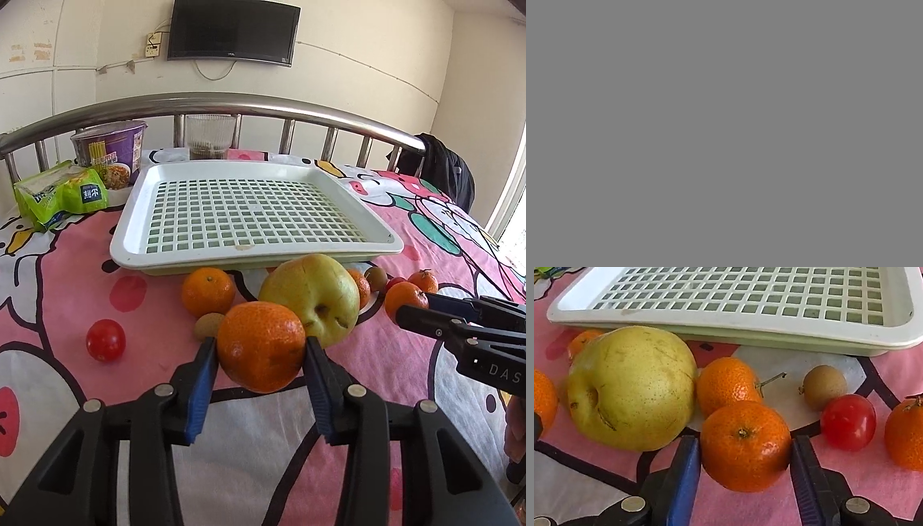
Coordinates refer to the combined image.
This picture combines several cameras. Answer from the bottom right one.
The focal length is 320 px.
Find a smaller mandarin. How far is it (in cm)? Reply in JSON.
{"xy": [745, 447], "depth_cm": 11.2}
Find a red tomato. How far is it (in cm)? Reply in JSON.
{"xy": [848, 421], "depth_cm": 14.6}
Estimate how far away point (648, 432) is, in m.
0.151
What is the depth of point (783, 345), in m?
0.213
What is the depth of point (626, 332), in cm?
15.7
